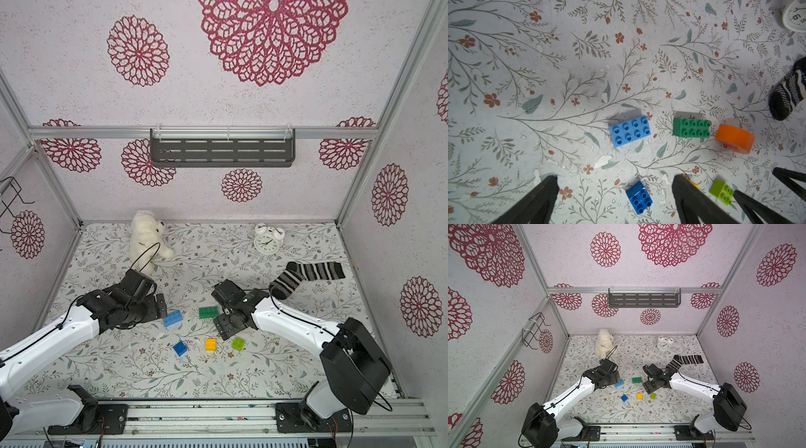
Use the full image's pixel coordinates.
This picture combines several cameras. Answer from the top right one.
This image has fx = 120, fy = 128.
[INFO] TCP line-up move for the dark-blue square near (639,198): Right by 3 centimeters / down by 12 centimeters.
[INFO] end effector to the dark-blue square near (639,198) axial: 6 centimeters.
